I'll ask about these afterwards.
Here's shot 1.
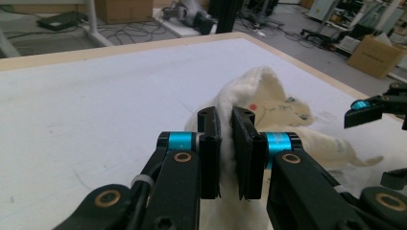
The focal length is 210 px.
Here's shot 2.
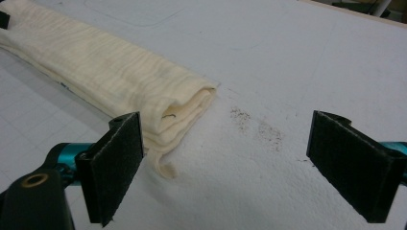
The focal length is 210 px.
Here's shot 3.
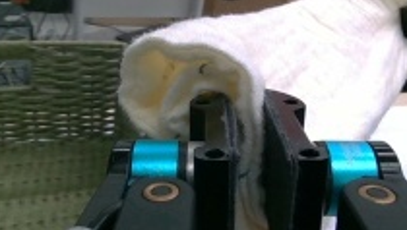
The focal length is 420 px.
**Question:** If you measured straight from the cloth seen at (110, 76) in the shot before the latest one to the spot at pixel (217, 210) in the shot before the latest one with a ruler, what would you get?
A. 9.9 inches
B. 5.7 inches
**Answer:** B. 5.7 inches

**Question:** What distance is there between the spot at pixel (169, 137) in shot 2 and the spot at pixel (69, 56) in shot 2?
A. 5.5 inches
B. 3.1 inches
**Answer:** A. 5.5 inches

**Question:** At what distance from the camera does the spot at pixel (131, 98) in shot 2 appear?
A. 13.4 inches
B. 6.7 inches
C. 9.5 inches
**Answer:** B. 6.7 inches

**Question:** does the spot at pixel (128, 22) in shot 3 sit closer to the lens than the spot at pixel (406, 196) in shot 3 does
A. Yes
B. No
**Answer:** B. No

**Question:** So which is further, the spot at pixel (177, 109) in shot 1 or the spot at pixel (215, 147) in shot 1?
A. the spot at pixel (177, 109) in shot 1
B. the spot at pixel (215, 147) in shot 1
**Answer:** A. the spot at pixel (177, 109) in shot 1

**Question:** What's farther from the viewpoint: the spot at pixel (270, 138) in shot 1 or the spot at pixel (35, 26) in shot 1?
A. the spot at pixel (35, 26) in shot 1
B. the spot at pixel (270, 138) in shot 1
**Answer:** A. the spot at pixel (35, 26) in shot 1

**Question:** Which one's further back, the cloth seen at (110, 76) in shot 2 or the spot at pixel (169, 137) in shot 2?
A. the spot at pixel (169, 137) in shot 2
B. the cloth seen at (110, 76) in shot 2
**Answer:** B. the cloth seen at (110, 76) in shot 2

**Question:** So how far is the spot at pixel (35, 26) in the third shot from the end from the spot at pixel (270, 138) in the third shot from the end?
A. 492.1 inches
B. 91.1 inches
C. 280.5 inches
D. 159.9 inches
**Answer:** B. 91.1 inches

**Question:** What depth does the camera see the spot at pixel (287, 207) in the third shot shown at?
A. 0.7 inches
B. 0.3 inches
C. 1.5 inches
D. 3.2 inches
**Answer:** D. 3.2 inches

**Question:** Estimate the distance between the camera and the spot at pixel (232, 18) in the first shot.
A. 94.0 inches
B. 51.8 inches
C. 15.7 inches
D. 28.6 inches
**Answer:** B. 51.8 inches

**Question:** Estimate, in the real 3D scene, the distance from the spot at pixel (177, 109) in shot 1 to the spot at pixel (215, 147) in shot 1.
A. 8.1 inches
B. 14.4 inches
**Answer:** A. 8.1 inches

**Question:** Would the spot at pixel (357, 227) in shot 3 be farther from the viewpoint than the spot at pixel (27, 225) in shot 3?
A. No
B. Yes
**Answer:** A. No

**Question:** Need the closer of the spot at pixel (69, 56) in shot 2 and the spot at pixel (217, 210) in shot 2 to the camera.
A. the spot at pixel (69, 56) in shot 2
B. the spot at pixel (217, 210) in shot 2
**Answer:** B. the spot at pixel (217, 210) in shot 2

